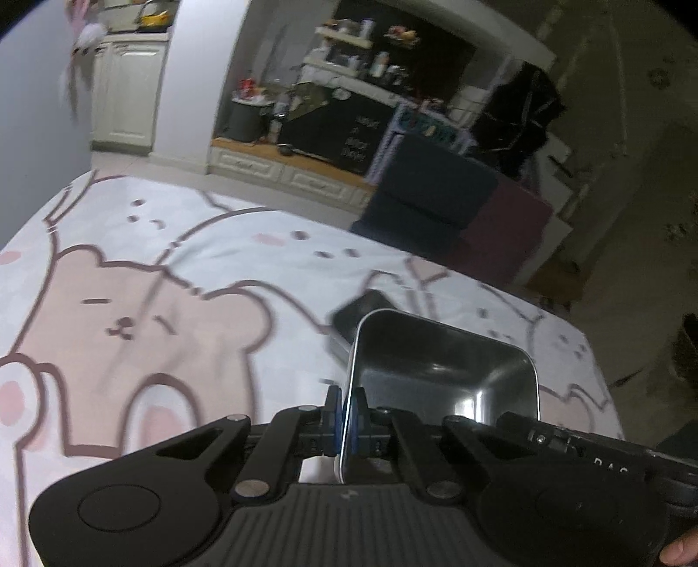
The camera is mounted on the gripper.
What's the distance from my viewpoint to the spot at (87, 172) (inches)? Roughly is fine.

About 16 inches

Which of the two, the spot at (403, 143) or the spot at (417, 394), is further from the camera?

The spot at (403, 143)

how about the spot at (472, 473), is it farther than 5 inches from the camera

Nope

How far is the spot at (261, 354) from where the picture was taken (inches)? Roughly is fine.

About 14 inches

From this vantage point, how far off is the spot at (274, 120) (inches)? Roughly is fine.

About 70 inches

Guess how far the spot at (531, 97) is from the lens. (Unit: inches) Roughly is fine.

About 52 inches

